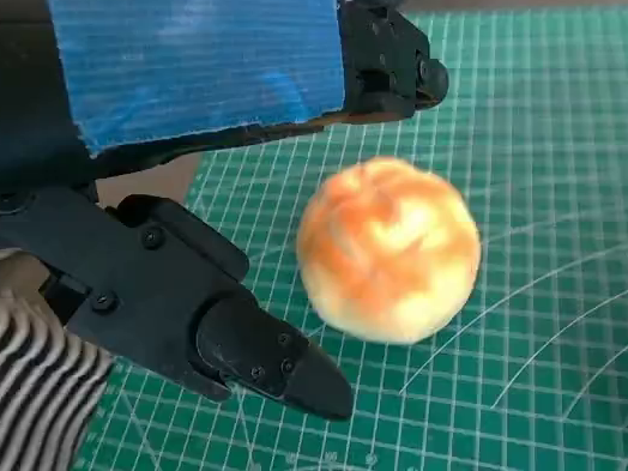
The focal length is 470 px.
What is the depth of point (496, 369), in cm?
18.6
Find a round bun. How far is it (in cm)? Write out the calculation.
Pixel: (390, 247)
Edges: (304, 214), (471, 291)
Size in pixels = √((471 − 304)² + (291 − 214)²) = 184 px
Real size ≈ 7.3 cm
Distance from the camera = focal length × real size ÷ size in pixels = 470 × 7.3 ÷ 184 = 18.6 cm
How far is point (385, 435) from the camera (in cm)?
18.1
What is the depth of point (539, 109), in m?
0.25
